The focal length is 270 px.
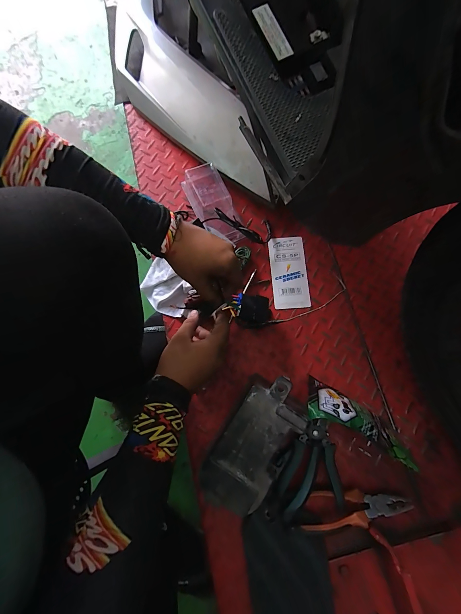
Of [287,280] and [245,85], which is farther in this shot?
[287,280]

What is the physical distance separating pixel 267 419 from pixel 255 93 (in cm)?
39.0

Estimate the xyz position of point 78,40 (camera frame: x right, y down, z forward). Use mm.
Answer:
(-514, -901, 940)

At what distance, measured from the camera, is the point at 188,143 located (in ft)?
1.92

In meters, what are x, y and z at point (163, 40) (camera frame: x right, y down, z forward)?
(-0.146, -0.587, 0.608)

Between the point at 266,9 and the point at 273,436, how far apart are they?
1.713 feet

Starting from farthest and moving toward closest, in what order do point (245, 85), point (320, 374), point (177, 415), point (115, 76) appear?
point (115, 76)
point (320, 374)
point (177, 415)
point (245, 85)

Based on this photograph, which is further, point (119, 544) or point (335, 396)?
point (335, 396)

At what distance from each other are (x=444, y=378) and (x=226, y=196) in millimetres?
489

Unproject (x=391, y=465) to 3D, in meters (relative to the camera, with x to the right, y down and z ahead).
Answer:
(0.267, 0.263, 0.431)

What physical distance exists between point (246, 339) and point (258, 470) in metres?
0.21

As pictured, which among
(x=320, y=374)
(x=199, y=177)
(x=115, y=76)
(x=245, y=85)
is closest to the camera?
(x=245, y=85)

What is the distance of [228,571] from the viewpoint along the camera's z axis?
394 millimetres

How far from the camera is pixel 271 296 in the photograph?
51.8 cm

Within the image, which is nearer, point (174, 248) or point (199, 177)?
point (174, 248)

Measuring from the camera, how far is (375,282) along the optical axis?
20.52 inches

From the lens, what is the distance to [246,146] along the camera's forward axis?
532 millimetres

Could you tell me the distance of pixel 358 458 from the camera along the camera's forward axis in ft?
1.45

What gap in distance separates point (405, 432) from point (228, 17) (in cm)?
62.9

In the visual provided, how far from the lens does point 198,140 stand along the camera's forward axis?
1.883 feet

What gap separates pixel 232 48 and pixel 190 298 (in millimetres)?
338

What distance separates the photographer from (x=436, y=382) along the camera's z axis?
17.01 inches

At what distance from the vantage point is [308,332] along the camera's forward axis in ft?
1.64
